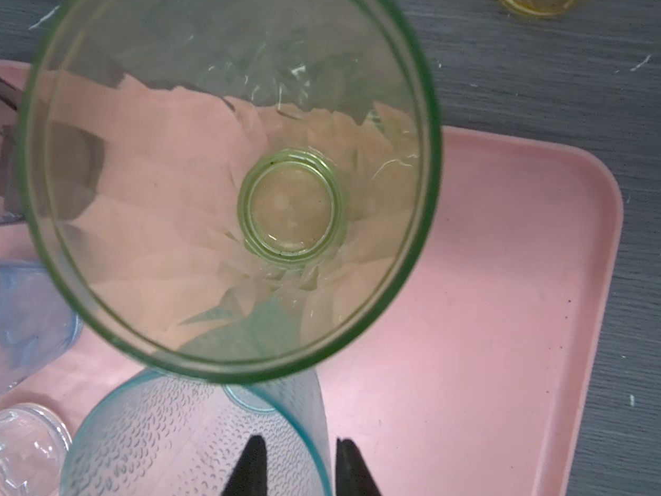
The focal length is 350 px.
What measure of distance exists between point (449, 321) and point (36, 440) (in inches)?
10.31

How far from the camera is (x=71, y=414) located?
0.687ft

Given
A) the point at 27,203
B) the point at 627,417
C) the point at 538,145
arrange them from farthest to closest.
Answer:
the point at 627,417
the point at 538,145
the point at 27,203

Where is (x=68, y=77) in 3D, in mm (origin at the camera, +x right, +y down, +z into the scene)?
(-54, -33, 69)

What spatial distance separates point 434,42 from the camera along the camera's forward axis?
0.205 metres

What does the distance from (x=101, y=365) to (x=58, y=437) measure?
5.3 cm

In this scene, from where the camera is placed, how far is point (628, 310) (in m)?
0.213

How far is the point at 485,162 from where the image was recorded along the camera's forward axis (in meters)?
0.205

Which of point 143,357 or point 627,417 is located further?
point 627,417

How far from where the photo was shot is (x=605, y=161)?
209 mm

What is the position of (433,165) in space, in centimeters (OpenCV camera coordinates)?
(1.9, -1.4, 6.8)

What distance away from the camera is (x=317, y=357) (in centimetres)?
6.8

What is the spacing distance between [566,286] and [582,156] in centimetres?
6.6

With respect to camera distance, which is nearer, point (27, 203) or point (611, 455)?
point (27, 203)

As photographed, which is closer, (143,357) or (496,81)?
(143,357)

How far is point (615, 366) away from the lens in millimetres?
215

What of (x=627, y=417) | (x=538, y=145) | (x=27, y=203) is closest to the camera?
(x=27, y=203)

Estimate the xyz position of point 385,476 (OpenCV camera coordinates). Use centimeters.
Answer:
(3.2, 12.9, 21.3)

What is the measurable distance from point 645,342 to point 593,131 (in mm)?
116

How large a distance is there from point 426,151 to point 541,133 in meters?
0.177

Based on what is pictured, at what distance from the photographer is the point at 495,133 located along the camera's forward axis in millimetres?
207

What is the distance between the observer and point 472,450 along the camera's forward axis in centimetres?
21.3

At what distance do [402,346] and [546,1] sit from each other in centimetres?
19.1
